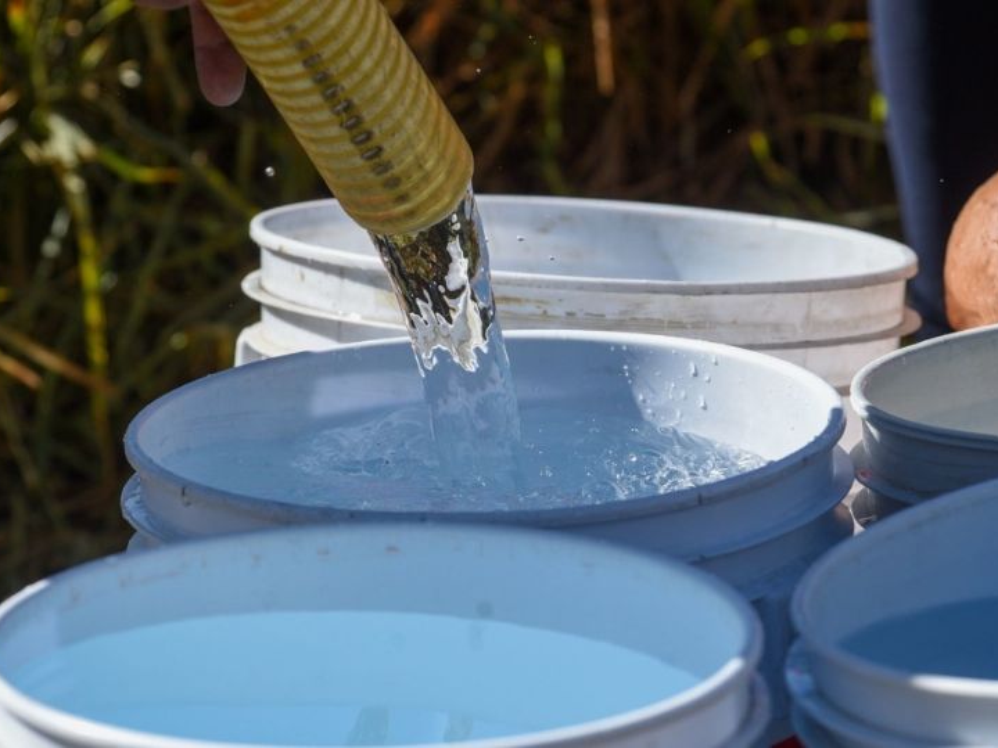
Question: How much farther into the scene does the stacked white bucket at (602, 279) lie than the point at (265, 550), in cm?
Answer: 30.9

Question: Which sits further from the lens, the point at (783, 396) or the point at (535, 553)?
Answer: point at (783, 396)

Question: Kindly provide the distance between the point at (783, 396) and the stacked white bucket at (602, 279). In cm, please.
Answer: 16.1

